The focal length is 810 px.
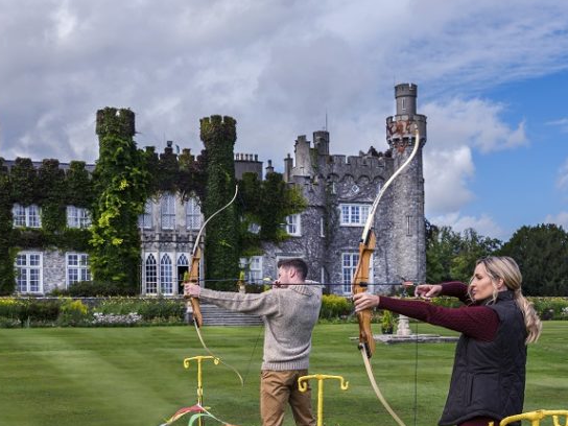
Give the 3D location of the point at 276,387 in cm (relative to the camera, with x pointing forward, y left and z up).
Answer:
(747, 7, -163)

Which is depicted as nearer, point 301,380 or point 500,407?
point 500,407

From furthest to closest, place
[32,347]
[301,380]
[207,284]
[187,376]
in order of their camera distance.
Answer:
[207,284], [32,347], [187,376], [301,380]

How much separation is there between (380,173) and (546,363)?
37649mm

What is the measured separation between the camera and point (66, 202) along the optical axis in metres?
47.3

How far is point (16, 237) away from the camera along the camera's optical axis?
4592cm

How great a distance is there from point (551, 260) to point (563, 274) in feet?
4.97

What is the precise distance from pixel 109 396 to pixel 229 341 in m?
11.7

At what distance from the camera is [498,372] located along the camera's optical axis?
5.02 m

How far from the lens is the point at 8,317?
116 ft

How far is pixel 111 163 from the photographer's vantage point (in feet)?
154

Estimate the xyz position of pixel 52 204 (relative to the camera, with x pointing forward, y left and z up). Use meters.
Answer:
(46.95, 13.38, 0.49)

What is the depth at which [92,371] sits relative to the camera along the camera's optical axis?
17999 millimetres

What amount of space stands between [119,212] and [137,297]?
5746 mm

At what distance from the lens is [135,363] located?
19563 millimetres

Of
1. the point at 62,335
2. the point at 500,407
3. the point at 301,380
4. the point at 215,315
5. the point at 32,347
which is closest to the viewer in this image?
the point at 500,407

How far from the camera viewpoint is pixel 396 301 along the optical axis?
4954mm

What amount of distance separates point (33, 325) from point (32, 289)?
11.5 metres

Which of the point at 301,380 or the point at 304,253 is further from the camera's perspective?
the point at 304,253

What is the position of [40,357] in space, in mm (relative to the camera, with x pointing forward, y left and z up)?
(20768, 6323, -3748)

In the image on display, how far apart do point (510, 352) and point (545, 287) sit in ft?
225

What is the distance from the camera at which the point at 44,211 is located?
4679cm

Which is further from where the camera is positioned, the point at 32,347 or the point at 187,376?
the point at 32,347
